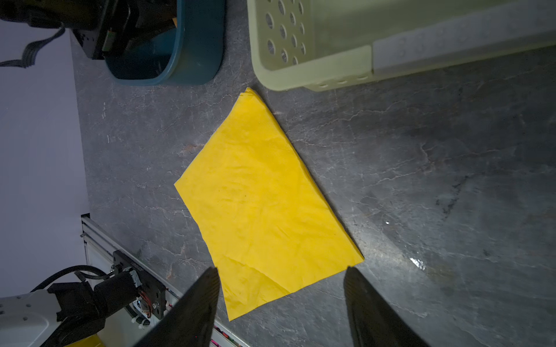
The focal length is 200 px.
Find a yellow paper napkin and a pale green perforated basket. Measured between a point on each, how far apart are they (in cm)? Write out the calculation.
Yellow paper napkin: at (261, 204), depth ≈ 22.8 cm
Pale green perforated basket: at (316, 68), depth ≈ 9.7 cm
Gap in the image plane ≈ 9.5 cm
Depth gap = 22.8 - 9.7 = 13.1 cm
Distance = √(gap in the image plane² + depth gap²) = √(9.5² + 13.1²) = 16.2 cm
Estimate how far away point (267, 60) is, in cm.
11.8
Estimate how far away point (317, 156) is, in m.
0.19
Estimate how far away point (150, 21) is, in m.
0.21
